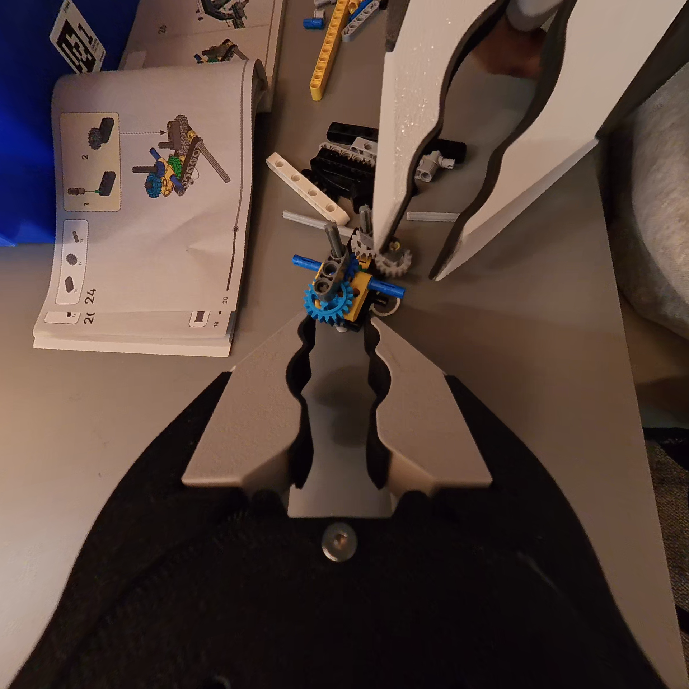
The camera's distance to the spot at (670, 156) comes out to 13.7 cm.
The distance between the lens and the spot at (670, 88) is 14.2 cm.
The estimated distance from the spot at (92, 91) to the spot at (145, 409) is 19.8 cm.
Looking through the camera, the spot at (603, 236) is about 15.4 cm away.
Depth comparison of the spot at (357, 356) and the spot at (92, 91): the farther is the spot at (92, 91).
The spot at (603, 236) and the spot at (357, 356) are 14.6 cm apart.
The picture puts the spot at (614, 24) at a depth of 7.7 cm.
